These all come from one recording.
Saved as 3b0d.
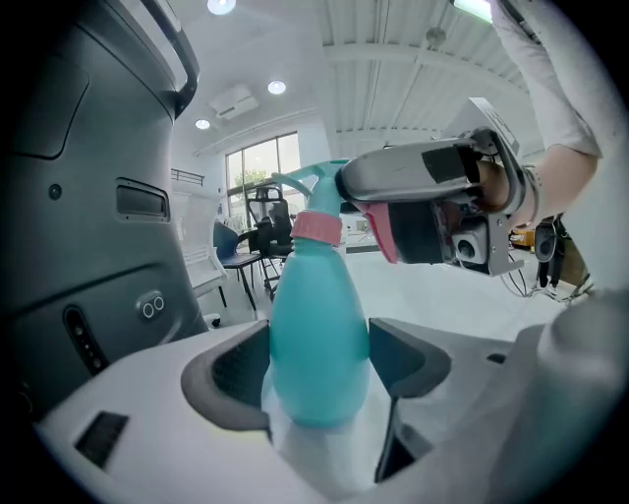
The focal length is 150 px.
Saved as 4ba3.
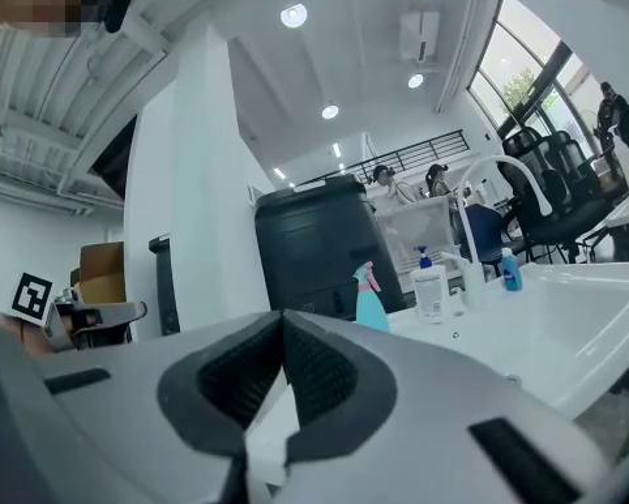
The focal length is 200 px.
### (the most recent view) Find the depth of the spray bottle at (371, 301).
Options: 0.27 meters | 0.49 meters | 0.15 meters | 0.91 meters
0.49 meters

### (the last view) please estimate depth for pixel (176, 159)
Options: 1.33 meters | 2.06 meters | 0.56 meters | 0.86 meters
0.56 meters

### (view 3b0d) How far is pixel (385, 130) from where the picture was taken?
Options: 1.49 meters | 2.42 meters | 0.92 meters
2.42 meters

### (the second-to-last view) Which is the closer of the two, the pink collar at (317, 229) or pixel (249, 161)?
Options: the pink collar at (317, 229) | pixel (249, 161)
the pink collar at (317, 229)

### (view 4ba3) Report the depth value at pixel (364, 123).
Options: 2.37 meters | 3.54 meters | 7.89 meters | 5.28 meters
5.28 meters

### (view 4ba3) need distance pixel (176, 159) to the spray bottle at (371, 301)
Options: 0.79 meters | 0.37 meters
0.79 meters

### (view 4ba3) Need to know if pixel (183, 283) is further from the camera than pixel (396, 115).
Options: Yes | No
No

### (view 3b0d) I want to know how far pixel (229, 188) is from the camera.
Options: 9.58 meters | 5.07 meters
5.07 meters

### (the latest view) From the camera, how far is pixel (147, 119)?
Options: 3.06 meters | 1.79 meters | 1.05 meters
1.05 meters

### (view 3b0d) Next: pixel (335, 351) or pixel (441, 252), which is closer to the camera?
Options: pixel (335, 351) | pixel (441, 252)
pixel (335, 351)

